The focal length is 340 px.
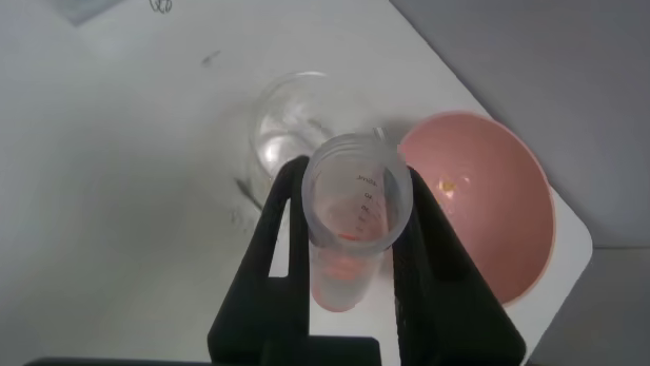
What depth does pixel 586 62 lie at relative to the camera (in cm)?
27.4

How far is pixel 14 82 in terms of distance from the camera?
25.3 centimetres

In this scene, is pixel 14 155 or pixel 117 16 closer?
pixel 14 155

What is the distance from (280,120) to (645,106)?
0.951 feet

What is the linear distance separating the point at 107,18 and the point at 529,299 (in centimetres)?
46.6

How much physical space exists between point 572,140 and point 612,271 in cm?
19.9

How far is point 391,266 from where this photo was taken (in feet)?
1.002

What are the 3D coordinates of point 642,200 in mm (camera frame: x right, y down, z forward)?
(297, 17, 322)

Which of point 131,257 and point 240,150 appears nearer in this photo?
point 131,257

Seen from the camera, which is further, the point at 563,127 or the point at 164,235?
the point at 563,127

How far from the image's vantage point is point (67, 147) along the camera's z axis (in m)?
0.254

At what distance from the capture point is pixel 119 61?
27.7 cm

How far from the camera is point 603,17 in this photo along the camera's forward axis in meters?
0.247

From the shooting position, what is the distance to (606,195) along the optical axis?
343mm

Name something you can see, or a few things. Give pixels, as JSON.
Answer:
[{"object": "red tube", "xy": [355, 204]}]

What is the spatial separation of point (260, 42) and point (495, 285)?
0.288 m

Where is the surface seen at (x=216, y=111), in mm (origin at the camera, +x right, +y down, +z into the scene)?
(-93, -61, 292)

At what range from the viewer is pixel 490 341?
64 millimetres
